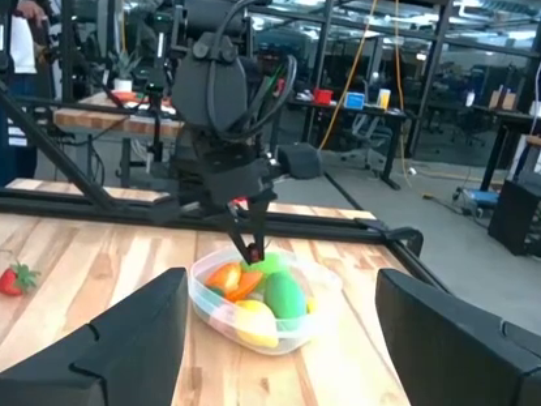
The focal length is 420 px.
A string stretched from the spot at x=485, y=298 to the spot at x=400, y=43 would measure 3.02 m.
Between the spot at x=331, y=4 and the spot at x=68, y=310, the one closer to the camera is the spot at x=68, y=310.
Straight-line distance, the spot at x=89, y=136 to the spot at x=439, y=370: 1.76 m.
When the spot at x=89, y=136 and the spot at x=485, y=298 are compared by camera distance, the farther is the spot at x=485, y=298.
Relative to the camera, the spot at x=439, y=370 sits at a depth of 0.08 m.
